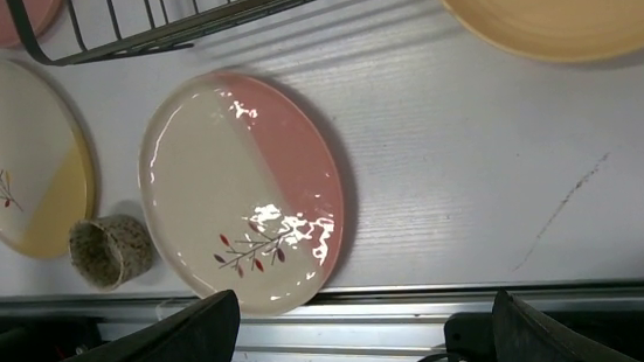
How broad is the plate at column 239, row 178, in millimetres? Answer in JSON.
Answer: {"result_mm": 209}
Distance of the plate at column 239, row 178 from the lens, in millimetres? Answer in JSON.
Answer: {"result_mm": 391}
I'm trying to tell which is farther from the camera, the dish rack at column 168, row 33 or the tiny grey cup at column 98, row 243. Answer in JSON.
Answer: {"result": "tiny grey cup"}
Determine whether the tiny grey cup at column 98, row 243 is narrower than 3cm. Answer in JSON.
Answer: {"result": false}
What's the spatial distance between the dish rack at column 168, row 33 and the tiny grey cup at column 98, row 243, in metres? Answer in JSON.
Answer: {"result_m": 0.289}
